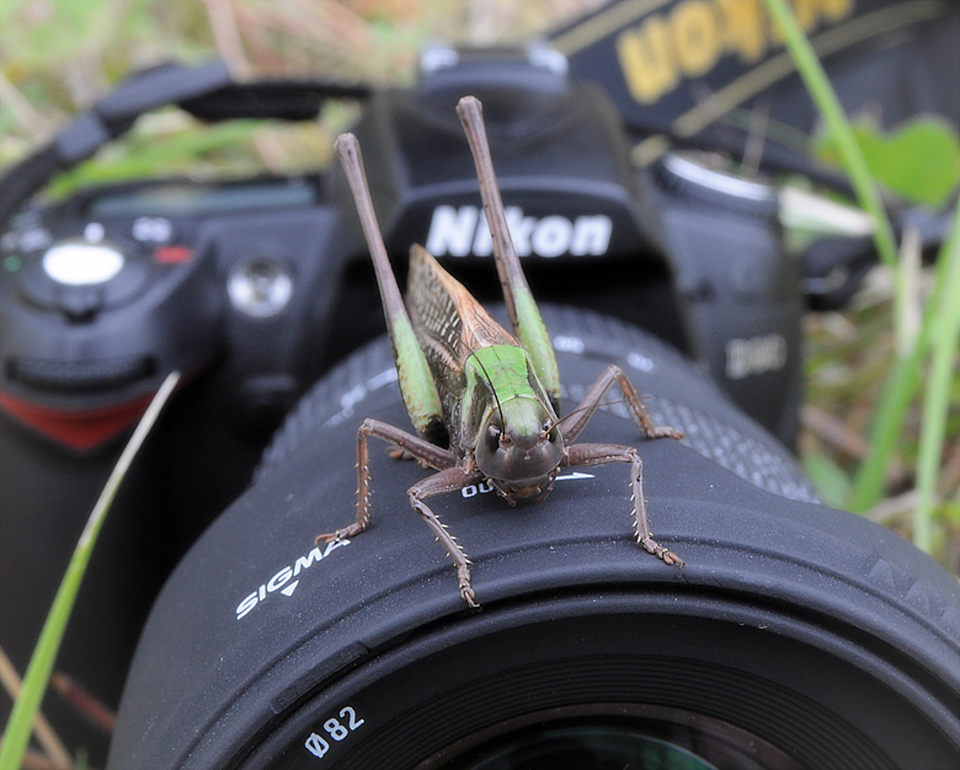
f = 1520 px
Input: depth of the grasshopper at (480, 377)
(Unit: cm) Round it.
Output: 17
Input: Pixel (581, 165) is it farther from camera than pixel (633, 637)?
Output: Yep.
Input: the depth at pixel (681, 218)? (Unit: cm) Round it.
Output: 25
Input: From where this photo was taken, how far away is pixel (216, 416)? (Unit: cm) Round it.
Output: 25
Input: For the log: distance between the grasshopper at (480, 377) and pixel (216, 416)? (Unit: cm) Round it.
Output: 9
